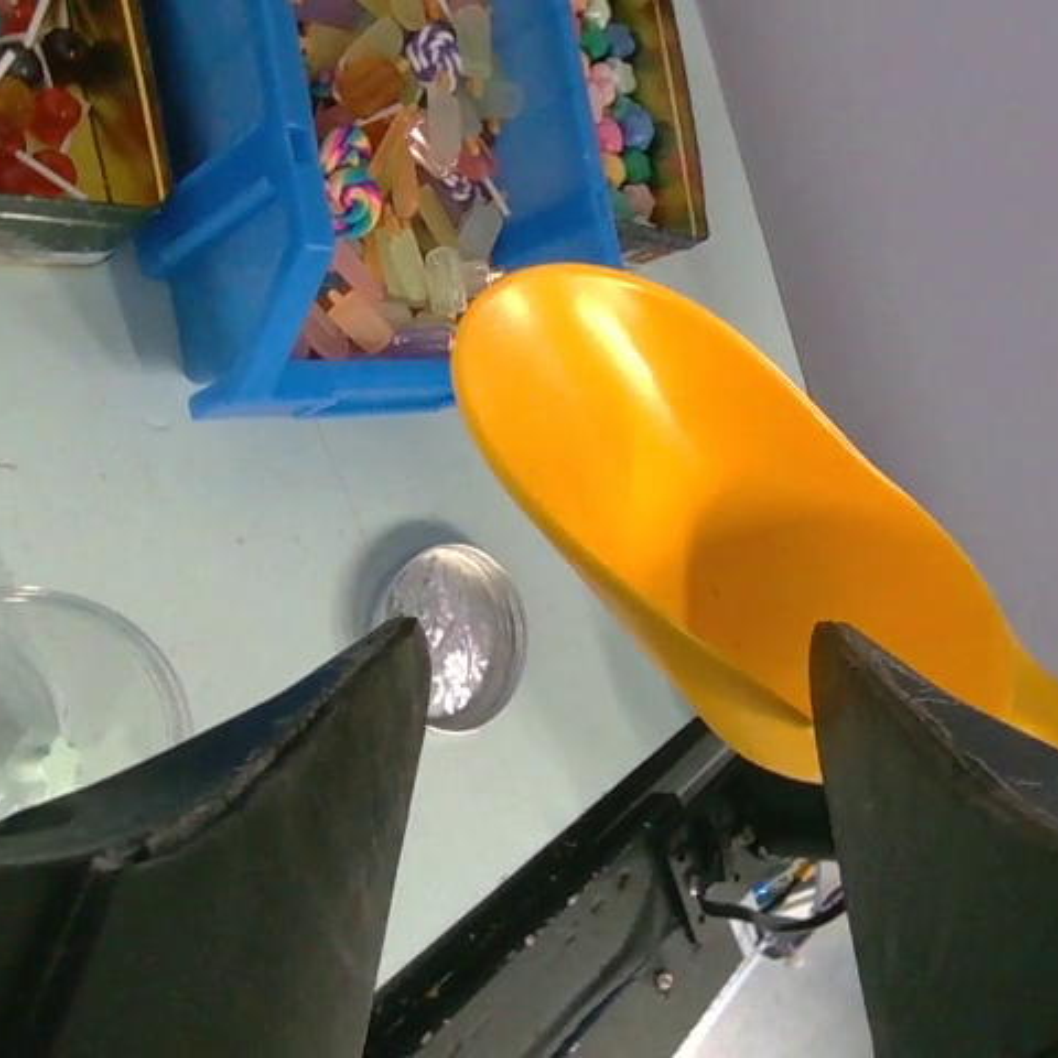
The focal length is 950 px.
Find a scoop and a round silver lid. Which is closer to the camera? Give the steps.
Scoop: pixel (673, 461), depth ≈ 16.7 cm
Round silver lid: pixel (450, 589), depth ≈ 44.4 cm
Comparison: 16.7 < 44.4
Closer: scoop
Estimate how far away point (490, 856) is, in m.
0.446
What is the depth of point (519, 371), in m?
0.141
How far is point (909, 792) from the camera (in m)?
0.101
